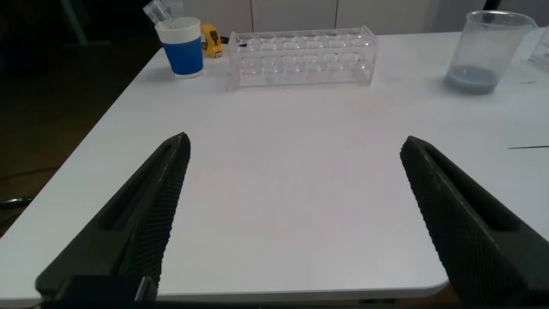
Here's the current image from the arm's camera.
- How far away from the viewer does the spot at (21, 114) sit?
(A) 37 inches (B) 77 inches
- (B)
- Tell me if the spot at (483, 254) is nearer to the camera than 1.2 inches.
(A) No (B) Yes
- (A)
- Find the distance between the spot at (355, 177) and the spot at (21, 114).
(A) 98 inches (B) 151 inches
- (A)
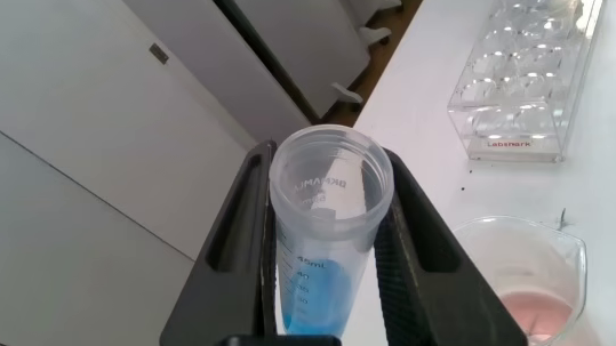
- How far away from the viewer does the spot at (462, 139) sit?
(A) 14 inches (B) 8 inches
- (A)
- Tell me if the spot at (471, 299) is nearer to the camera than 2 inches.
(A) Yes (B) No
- (B)
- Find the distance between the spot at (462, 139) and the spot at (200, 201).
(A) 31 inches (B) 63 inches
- (A)
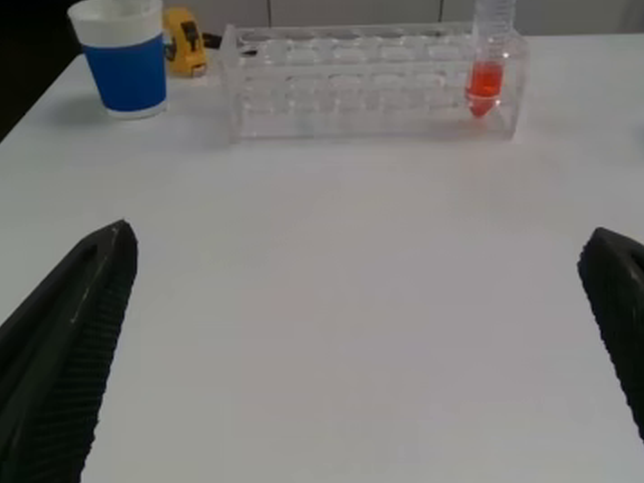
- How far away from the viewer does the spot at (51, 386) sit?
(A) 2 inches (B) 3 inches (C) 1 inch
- (B)
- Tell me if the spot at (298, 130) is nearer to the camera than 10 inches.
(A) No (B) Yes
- (A)
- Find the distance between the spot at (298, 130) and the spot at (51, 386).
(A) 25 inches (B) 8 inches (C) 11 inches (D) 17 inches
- (D)
